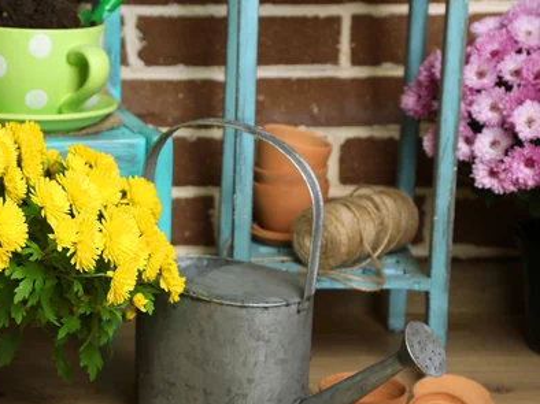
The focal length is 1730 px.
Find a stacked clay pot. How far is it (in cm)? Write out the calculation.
Pixel: (285, 182)
Endpoints: (266, 243), (303, 129)
Size in the image = sqrt((303 - 266)**2 + (243 - 129)**2) = 120 px
Real size ~ 13.8 cm
Distance = focal length * real size / size in the image = 1730 * 13.8 / 120 = 198.9 cm
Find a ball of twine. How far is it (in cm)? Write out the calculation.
Pixel: (359, 228)
Endpoints: (293, 247), (418, 211)
Size in the image = sqrt((418 - 293)**2 + (247 - 211)**2) = 130 px
Real size ~ 14.6 cm
Distance = focal length * real size / size in the image = 1730 * 14.6 / 130 = 194.3 cm
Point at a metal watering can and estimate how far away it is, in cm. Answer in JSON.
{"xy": [248, 348], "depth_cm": 170.9}
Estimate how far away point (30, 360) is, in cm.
200.5
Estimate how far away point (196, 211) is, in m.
2.150
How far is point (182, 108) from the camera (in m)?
2.101
